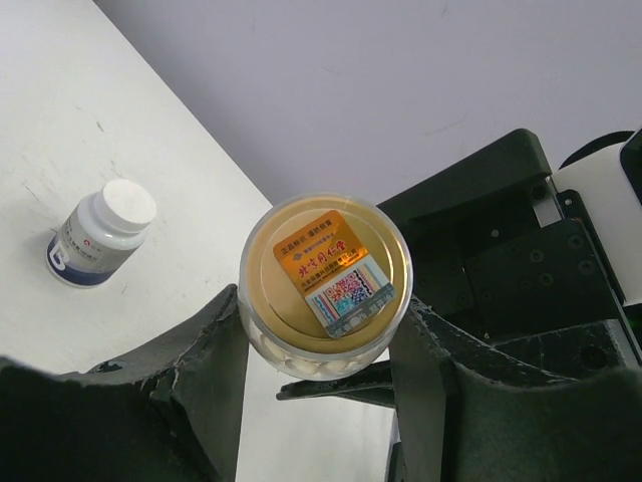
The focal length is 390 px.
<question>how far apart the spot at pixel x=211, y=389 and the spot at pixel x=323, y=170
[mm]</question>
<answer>Somewhere around 540mm.</answer>
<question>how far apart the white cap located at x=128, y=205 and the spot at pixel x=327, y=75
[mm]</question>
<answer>Somewhere around 361mm.</answer>
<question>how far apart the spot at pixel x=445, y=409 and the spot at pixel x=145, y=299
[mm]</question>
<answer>Somewhere around 333mm.</answer>
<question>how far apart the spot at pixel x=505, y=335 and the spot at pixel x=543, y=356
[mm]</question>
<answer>Somewhere around 24mm.</answer>
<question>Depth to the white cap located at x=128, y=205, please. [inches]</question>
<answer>I'd say 10.7in.</answer>
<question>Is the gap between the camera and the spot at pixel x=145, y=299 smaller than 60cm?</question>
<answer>Yes</answer>
